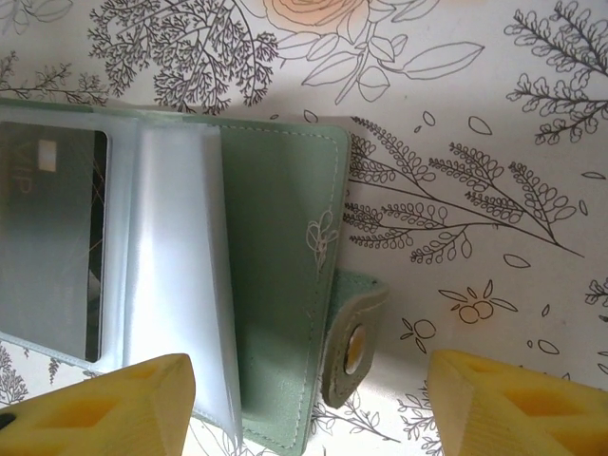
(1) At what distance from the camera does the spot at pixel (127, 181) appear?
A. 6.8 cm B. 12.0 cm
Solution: B. 12.0 cm
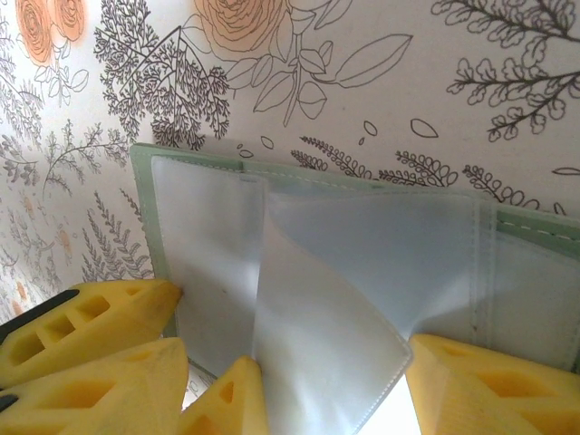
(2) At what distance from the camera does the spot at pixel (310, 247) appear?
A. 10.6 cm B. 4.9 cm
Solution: A. 10.6 cm
